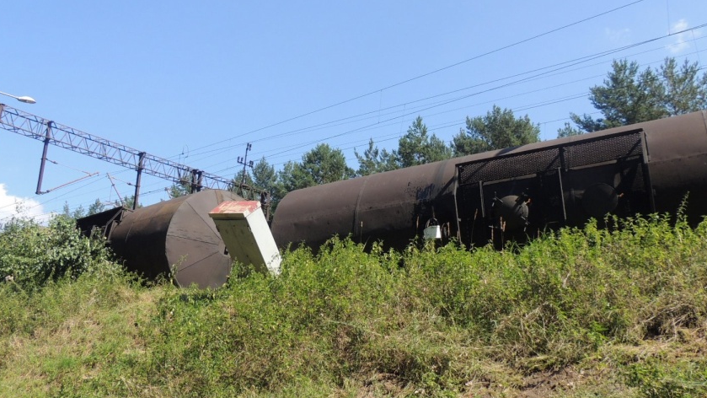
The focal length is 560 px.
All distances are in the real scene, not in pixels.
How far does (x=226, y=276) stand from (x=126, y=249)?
8.44 ft

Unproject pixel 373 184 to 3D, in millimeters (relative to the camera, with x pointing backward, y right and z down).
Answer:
(-10826, 391, -286)

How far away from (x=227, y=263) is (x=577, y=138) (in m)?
8.17

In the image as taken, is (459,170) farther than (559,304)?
Yes

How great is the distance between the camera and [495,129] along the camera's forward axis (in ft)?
126

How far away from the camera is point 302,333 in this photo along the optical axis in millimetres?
6315

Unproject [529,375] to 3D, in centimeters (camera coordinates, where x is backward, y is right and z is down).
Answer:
(-500, 157, 158)

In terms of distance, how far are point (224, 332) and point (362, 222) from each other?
4.40 meters

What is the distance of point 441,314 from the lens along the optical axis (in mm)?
6320

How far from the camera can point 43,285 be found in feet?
40.4

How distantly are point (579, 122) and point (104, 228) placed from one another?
2876 centimetres

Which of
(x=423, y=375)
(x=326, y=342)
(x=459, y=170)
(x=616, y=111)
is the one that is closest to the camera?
(x=423, y=375)

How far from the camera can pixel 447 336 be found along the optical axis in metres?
5.71

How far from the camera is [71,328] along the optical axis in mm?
9512

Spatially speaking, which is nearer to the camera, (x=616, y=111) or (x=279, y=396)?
(x=279, y=396)

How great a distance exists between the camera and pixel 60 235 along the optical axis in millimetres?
13694

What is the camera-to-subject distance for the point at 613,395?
394 cm

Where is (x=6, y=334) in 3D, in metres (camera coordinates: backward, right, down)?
(-9.31, -5.91, 2.30)

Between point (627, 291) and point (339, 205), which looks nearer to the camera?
point (627, 291)

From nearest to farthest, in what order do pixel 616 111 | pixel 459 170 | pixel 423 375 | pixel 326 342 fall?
pixel 423 375
pixel 326 342
pixel 459 170
pixel 616 111

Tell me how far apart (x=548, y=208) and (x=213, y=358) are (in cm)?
541

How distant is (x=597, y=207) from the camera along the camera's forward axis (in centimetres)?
810

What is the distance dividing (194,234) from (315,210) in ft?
10.8
